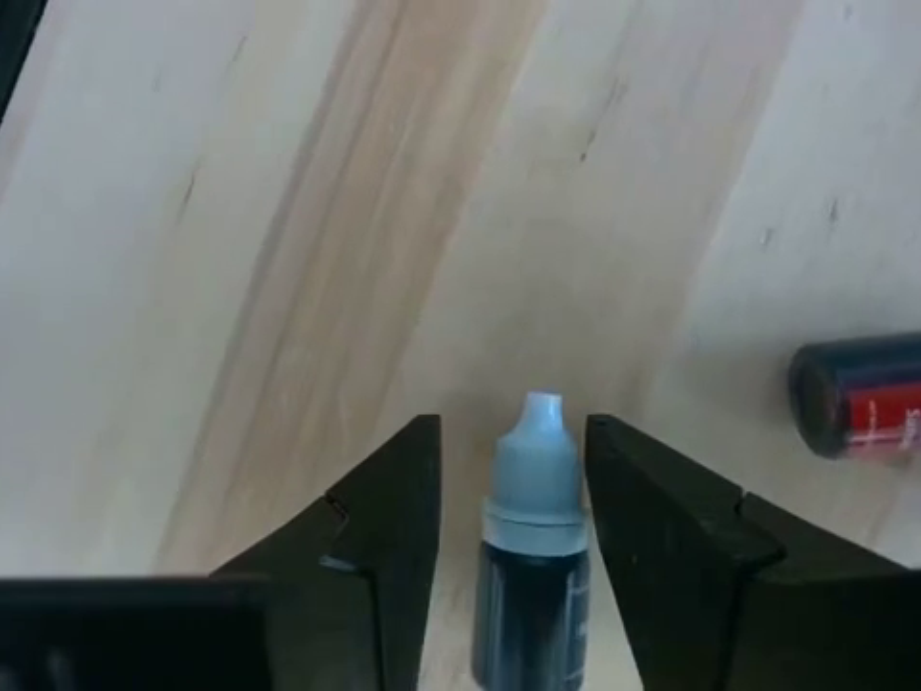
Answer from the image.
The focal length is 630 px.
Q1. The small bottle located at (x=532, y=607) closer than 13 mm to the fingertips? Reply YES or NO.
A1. NO.

